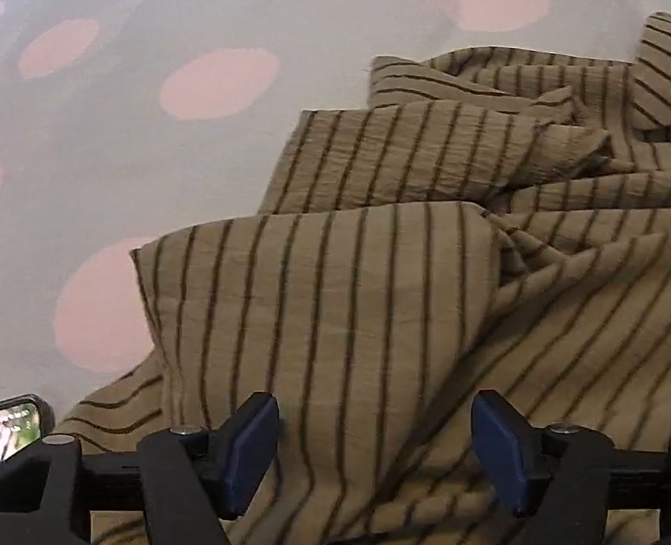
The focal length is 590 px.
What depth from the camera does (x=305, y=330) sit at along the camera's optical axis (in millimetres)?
163

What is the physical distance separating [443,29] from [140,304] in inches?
9.20

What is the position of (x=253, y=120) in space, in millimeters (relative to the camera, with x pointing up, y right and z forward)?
(79, -44, 298)

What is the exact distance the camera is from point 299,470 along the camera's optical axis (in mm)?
156

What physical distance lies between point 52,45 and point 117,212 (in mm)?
222

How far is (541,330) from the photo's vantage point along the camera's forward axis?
170 mm

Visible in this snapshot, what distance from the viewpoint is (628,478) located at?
0.087 metres

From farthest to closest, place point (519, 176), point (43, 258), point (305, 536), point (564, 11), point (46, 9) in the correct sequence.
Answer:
point (46, 9), point (564, 11), point (43, 258), point (519, 176), point (305, 536)

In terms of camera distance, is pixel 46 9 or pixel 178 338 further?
pixel 46 9

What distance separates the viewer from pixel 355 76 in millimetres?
310

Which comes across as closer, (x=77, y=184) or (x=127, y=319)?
(x=127, y=319)

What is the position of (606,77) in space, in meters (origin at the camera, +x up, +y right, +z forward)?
(0.095, 0.130, 0.251)

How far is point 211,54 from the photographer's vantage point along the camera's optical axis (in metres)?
0.342

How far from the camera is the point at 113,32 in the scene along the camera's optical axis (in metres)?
0.385

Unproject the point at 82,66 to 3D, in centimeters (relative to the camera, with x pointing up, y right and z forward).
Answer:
(14.2, -17.8, 36.4)

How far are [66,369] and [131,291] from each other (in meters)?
0.046

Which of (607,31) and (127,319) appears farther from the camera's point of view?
(607,31)

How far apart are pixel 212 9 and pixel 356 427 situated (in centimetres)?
33.0

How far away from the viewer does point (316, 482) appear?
15.5cm

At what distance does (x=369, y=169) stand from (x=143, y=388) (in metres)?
0.112

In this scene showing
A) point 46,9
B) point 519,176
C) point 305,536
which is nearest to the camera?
point 305,536

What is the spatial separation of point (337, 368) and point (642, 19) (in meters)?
0.329

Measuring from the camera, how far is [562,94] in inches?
9.75
